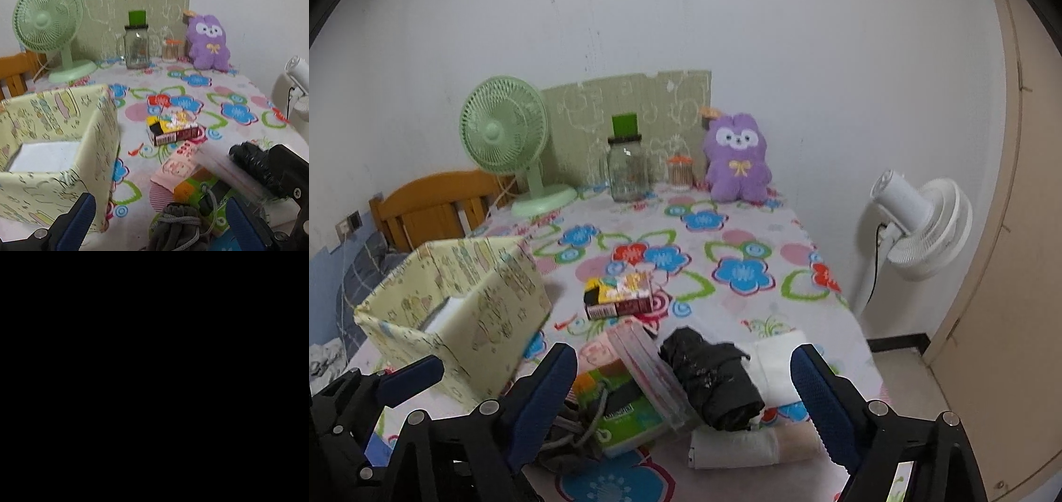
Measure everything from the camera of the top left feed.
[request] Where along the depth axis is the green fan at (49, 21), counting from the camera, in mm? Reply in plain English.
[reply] The estimated depth of the green fan at (49, 21) from the camera is 381mm.
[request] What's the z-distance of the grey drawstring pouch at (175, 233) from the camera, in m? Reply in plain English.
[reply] The grey drawstring pouch at (175, 233) sits 0.148m from the camera.
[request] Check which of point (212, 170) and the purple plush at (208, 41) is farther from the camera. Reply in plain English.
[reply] Of point (212, 170) and the purple plush at (208, 41), the more distant from the viewpoint is the purple plush at (208, 41).
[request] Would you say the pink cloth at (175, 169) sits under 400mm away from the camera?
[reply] yes
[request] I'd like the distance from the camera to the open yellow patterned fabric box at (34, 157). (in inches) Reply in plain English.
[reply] The distance between the lens and the open yellow patterned fabric box at (34, 157) is 10.2in.
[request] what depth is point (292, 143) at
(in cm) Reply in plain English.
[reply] Point (292, 143) lies at roughly 28.4cm from the camera.
